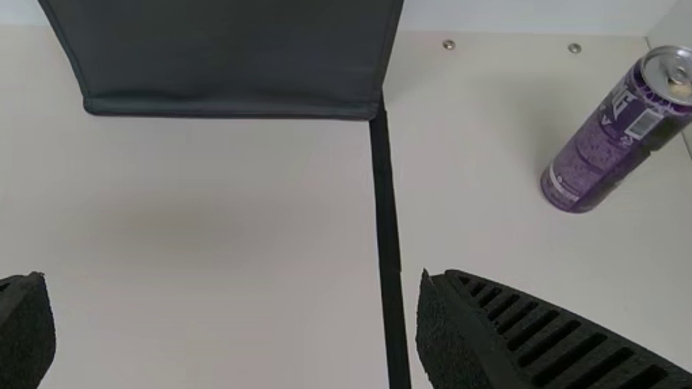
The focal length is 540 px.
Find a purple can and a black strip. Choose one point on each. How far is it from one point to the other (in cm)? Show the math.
Purple can: at (620, 137), depth ≈ 40.4 cm
Black strip: at (392, 267), depth ≈ 47.0 cm
Difference in the image plane ≈ 19.1 cm
Depth difference = 47.0 − 40.4 = 6.6 cm
Straight-line distance = √(difference in the image plane² + depth difference²) = √(19.1² + 6.6²) = 20.2 cm
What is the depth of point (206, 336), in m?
0.441
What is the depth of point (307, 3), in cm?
41.7
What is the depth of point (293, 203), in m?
0.495
